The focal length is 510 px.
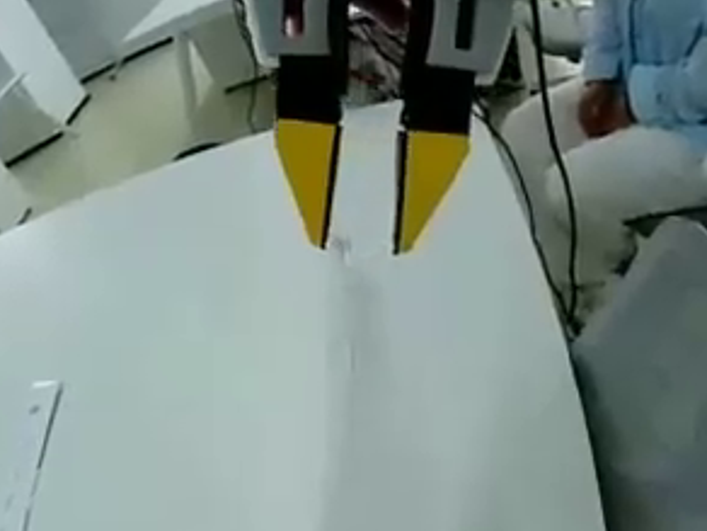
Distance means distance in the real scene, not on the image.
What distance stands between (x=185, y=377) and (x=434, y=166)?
0.424 meters

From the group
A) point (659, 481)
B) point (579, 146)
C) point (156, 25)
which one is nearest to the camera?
point (659, 481)

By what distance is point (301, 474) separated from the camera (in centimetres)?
40.3

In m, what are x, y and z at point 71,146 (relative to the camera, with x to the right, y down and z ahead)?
(-2.018, -0.976, 3.319)

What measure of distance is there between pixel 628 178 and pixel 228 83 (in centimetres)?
250.9

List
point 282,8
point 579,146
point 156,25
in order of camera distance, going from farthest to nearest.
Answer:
point 156,25
point 579,146
point 282,8

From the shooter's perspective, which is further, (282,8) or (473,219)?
(473,219)

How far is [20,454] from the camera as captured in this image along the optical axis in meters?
0.498

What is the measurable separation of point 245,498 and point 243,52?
271.2 centimetres

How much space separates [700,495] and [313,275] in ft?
1.423

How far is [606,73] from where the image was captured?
36.72 inches

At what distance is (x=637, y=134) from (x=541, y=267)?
542mm

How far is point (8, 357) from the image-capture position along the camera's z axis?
63.6 centimetres

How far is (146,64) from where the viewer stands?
4119 millimetres

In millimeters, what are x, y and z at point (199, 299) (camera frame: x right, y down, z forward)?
(-181, 37, 589)

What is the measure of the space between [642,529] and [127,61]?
531.5 centimetres

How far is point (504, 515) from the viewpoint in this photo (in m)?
0.337

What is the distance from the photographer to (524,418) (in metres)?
0.388

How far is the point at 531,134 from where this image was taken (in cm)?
104.4

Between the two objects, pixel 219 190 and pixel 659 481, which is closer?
pixel 659 481

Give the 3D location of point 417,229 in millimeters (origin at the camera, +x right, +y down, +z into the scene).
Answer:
(22, -13, 180)

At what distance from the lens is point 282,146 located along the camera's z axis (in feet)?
0.560
